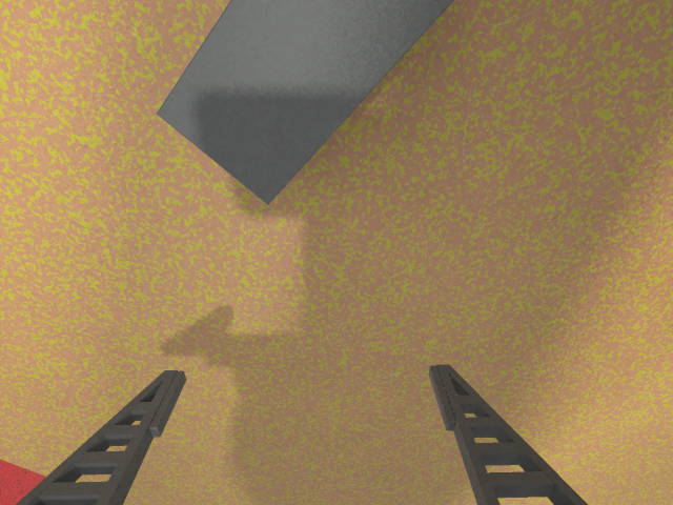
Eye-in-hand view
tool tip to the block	9 centimeters.
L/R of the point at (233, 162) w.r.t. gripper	Left.
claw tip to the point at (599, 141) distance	16 centimeters.
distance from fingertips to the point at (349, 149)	10 centimeters.
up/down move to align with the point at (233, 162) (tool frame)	6 centimeters up.
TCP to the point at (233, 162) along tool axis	3 centimeters.
